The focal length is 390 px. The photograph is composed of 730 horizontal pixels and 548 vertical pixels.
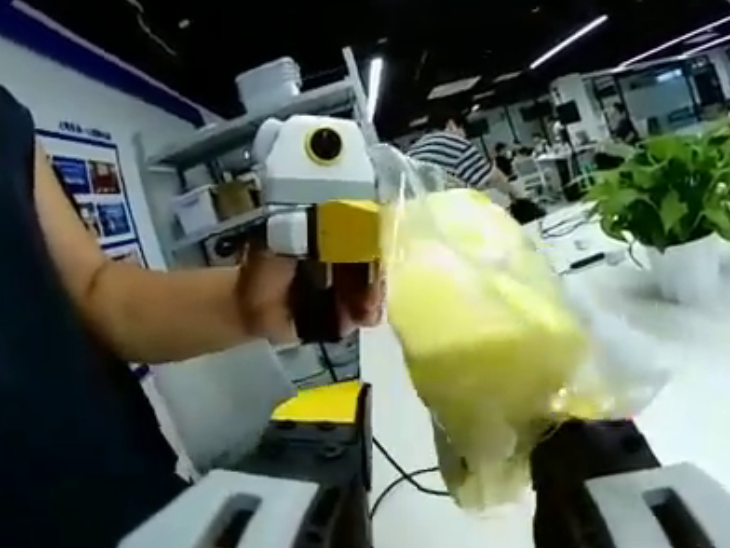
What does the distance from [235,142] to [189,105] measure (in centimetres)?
141.2

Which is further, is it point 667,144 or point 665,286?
point 665,286

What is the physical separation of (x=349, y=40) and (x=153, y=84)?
6.631 ft

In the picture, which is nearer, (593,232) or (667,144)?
(667,144)

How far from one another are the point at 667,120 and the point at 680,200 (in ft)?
17.308

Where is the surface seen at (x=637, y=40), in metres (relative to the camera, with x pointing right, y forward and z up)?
(3.732, 3.780, 3.245)

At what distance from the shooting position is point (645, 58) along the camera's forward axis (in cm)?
382.9

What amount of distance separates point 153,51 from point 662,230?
3.426 metres

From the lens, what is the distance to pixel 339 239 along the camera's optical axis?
166 millimetres

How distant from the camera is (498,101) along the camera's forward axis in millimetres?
4940

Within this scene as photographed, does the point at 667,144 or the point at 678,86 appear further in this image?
the point at 678,86

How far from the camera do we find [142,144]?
90.41 inches

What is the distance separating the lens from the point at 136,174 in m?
2.235

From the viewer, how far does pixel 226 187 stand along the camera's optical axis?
86.29 inches

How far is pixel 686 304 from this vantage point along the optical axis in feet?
1.782

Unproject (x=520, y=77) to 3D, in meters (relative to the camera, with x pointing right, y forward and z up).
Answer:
(2.144, 4.746, 2.789)

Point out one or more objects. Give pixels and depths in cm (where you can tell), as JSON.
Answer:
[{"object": "clear plastic bag", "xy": [481, 321]}, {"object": "potted plant", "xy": [682, 202], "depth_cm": 47.4}]

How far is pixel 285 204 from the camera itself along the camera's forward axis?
0.251m
